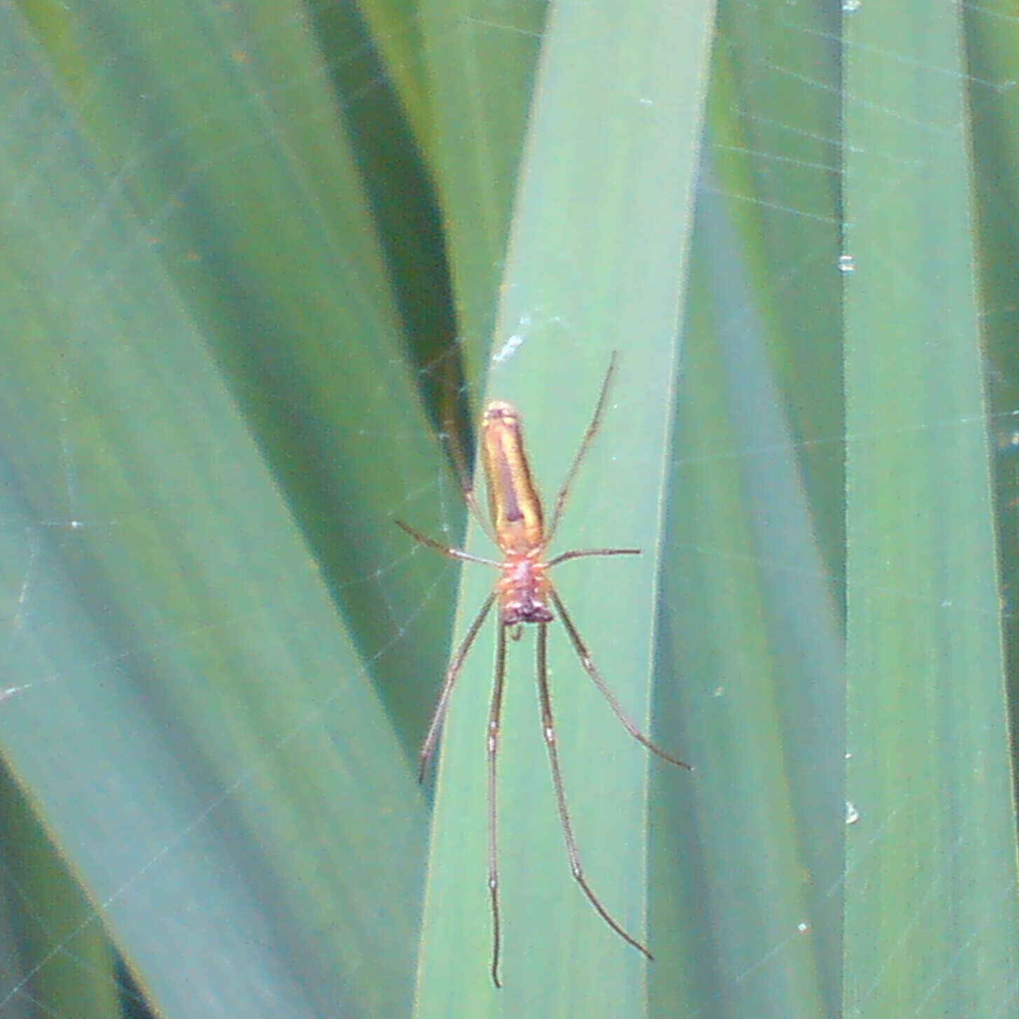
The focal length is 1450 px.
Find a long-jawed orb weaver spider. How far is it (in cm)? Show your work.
Location: (513, 611)
Edge pixels: (497, 981), (508, 404)
Size in the image = √((508 − 497)² + (981 − 404)²) = 577 px
Physical size ≈ 3.2 cm
Distance = focal length × physical size / size in the image = 1450 × 3.2 / 577 = 8.0 cm
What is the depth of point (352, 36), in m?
0.074
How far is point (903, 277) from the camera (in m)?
0.058
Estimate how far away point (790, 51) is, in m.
0.077
